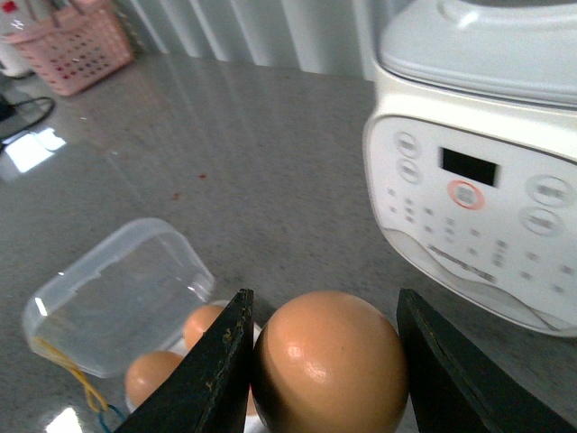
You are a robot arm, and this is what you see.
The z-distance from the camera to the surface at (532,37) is 5.9in.
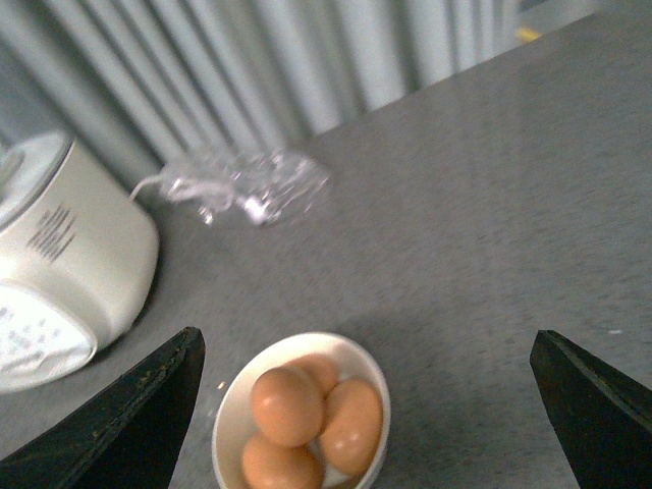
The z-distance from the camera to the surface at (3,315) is 13.0in.
